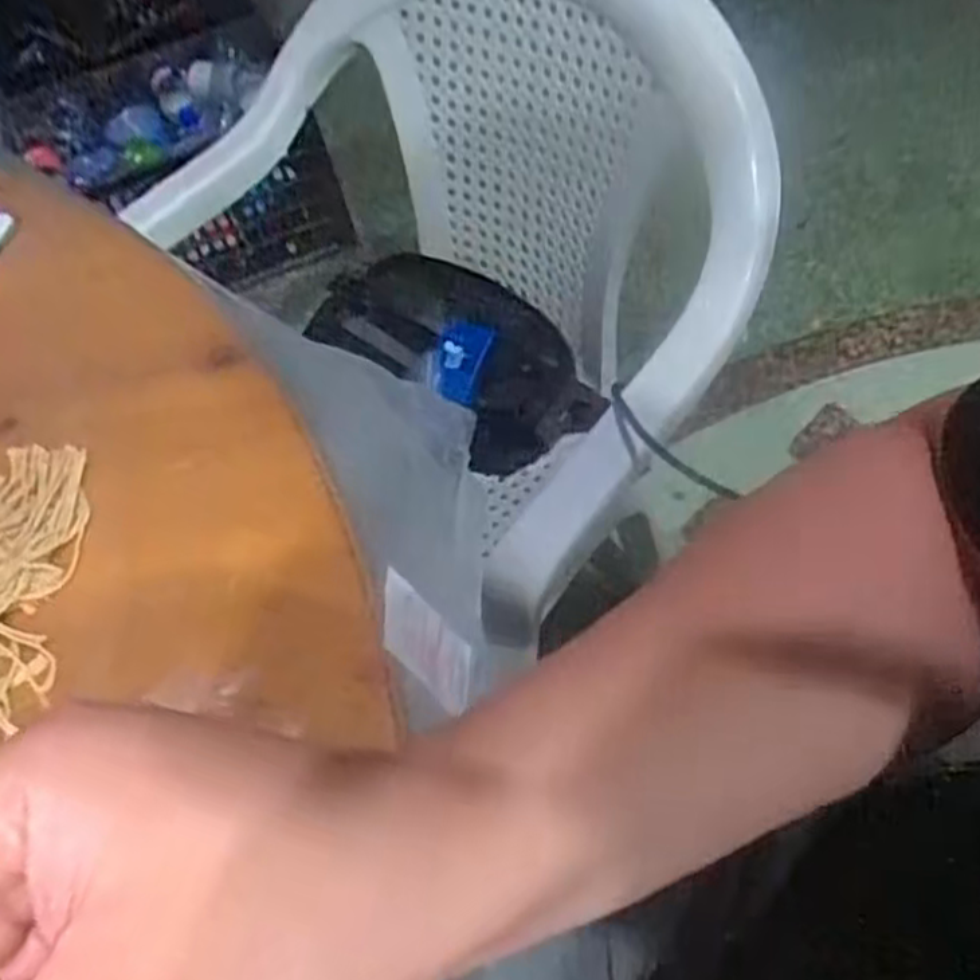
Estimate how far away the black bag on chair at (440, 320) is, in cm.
93.3
